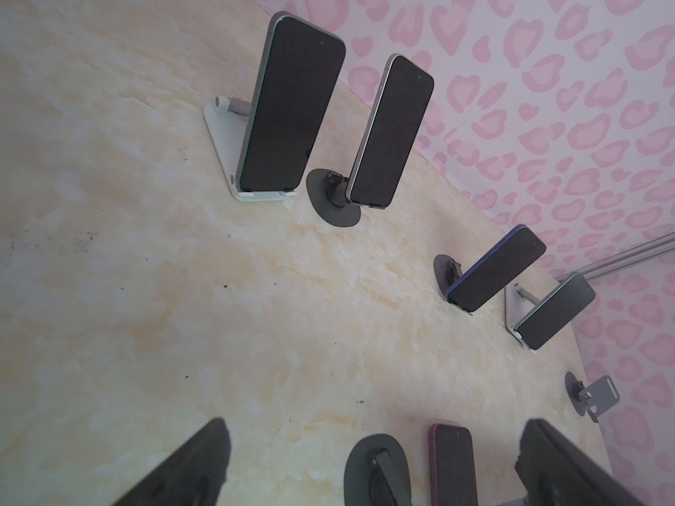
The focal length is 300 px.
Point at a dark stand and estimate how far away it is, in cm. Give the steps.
Pixel: (327, 185)
Edge pixels: (320, 168), (344, 227)
Size in pixels = √((344 − 320)² + (227 − 168)²) = 64 px
Actual size ≈ 8.2 cm
Depth = focal length × actual size ÷ size in pixels = 300 × 8.2 ÷ 64 = 38.4 cm
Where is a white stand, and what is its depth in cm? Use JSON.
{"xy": [225, 122], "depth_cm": 32.8}
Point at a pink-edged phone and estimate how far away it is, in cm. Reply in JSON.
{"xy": [451, 446], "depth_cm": 35.7}
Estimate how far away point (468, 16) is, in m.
0.478
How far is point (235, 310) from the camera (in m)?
0.267
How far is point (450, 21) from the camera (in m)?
0.485
